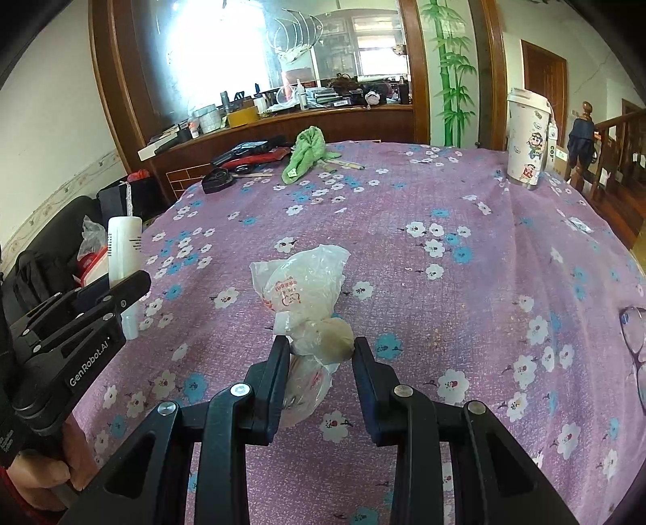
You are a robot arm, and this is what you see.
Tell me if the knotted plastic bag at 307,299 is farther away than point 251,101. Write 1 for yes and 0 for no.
0
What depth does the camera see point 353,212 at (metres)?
0.307 m, roughly.
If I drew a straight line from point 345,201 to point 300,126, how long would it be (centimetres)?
About 48.1 cm, straight-line.
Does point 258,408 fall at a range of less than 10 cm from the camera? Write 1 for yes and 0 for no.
1
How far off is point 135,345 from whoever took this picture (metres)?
Looks like 0.202 m.
